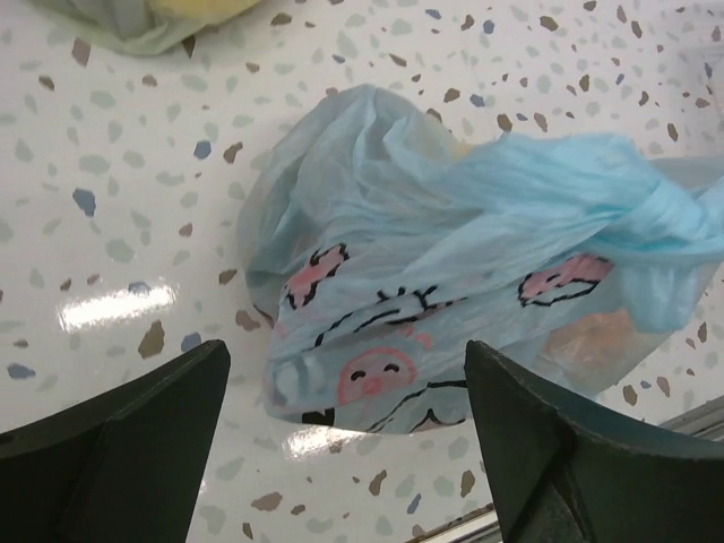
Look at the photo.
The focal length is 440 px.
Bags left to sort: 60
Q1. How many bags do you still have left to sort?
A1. I have 60 bags left to sort.

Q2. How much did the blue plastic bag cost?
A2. I can't tell from the photo.

Q3. In three-dimensional space, how far apart are the knot seen at 651,221 and the point at 694,282?
A3. Approx. 3.9 cm.

Q4. For this image, determine the depth of the point at 657,353.
A4. Approx. 41.3 cm.

Q5. Distance of the knot seen at 651,221 from the lens?
A5. Approx. 15.5 cm.

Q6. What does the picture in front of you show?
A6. A light blue plastic bag with pink cartoon drawings lies on a white speckled surface between two dark gripper fingers, with part of another bag at the top left.

Q7. Report the depth value at the point at 36,449.
A7. Approx. 6.3 cm.

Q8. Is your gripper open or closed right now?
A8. It is open.

